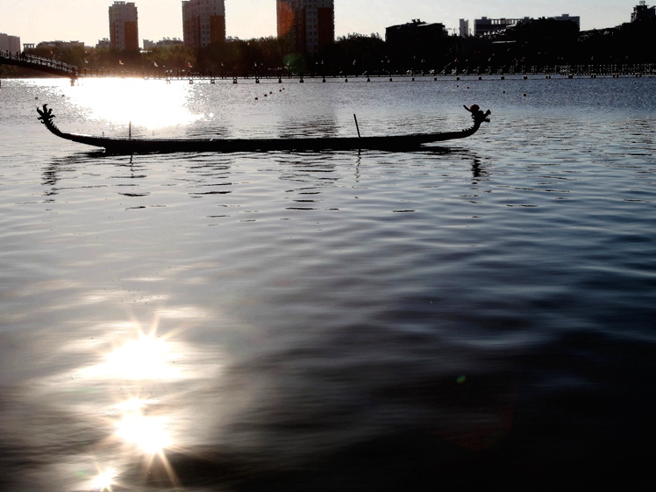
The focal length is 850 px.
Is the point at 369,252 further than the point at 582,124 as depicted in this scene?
No

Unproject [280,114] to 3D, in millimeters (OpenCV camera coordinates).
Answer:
(-4377, -12100, 78621)

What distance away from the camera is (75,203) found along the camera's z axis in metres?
22.8

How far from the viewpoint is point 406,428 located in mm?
7471

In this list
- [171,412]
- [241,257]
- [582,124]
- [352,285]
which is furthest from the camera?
[582,124]

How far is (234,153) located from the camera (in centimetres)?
3658

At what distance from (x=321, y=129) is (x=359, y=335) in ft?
151

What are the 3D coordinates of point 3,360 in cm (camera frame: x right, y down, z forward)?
(-363, 129, 973)

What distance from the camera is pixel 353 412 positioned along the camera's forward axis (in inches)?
308

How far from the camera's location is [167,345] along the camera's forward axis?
10111mm

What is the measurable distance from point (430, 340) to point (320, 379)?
5.83 ft

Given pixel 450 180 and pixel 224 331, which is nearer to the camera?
pixel 224 331

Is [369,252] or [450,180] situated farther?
[450,180]

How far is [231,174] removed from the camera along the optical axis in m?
28.8

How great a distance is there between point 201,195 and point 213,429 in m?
16.8

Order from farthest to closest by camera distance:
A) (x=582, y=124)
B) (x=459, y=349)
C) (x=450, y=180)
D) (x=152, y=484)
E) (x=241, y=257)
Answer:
(x=582, y=124)
(x=450, y=180)
(x=241, y=257)
(x=459, y=349)
(x=152, y=484)

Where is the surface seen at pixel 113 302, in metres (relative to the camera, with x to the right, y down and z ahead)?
(-3.02, 0.79, 12.19)

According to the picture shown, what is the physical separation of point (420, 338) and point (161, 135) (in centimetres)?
5046

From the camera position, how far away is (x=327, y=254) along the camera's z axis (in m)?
15.2

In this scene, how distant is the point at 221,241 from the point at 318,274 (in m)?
3.61

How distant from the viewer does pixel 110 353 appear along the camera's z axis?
9.87 m

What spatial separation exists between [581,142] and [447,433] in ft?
114

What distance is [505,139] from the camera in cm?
4295
